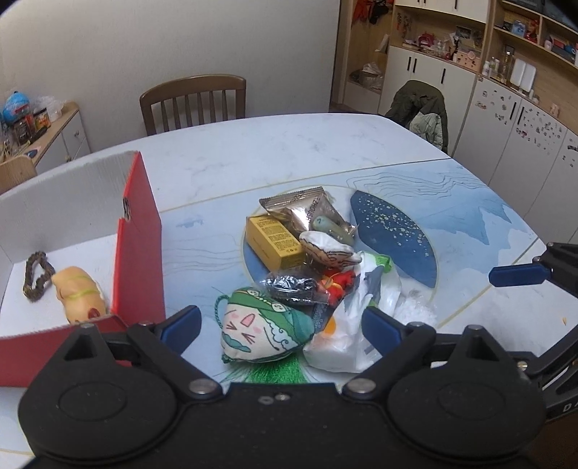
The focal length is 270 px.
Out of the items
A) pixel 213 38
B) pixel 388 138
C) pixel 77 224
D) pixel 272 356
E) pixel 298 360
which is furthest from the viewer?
pixel 213 38

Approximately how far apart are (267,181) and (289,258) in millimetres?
185

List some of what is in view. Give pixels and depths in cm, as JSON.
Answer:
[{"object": "red box", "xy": [139, 245], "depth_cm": 20.0}, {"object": "green face pouch", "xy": [266, 329], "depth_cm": 19.0}]

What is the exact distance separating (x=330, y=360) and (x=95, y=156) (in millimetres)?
597

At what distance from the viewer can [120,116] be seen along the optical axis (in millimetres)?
912

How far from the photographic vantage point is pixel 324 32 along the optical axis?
39.77 inches

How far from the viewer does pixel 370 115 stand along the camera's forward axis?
0.671 metres

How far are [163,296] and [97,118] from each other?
3.604ft

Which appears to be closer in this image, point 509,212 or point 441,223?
point 441,223

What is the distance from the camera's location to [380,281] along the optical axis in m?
0.219

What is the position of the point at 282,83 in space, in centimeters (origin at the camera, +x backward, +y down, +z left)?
(-114.8, -79.6, 0.6)

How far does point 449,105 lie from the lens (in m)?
1.628

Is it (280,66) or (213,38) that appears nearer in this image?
(213,38)

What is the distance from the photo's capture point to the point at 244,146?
477 millimetres

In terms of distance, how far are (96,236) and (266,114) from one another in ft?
3.793

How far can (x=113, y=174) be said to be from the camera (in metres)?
0.250

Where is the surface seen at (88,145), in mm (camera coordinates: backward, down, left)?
(-899, -445, 863)

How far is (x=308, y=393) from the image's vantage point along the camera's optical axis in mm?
58
